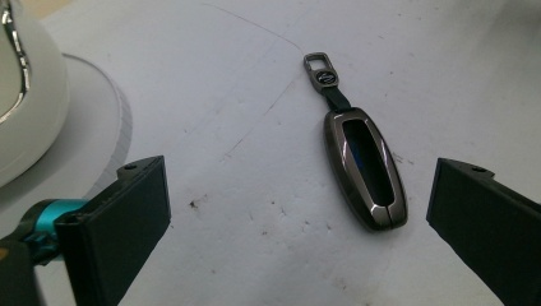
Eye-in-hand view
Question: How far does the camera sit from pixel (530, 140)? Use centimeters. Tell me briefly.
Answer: 21 centimeters or so.

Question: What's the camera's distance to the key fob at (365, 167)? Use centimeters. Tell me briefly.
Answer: Roughly 18 centimeters.

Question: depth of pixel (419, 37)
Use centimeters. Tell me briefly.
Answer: Around 26 centimeters.

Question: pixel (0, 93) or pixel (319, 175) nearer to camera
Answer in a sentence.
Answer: I'd say pixel (0, 93).

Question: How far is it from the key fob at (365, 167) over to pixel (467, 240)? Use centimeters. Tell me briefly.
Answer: Around 10 centimeters, point to point.

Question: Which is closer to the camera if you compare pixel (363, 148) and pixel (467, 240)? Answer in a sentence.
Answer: I'd say pixel (467, 240).

